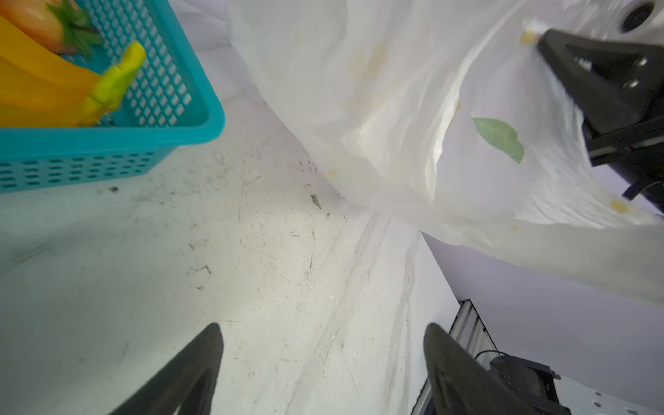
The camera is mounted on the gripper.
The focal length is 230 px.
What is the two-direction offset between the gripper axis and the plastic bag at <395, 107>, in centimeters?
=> Right by 6.0 centimeters, then up by 6.8 centimeters.
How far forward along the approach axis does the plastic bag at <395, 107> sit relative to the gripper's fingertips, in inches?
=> Approx. 5.7 inches.
